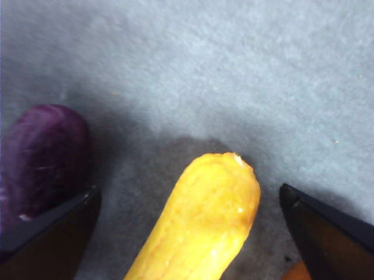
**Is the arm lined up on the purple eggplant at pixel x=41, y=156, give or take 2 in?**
No

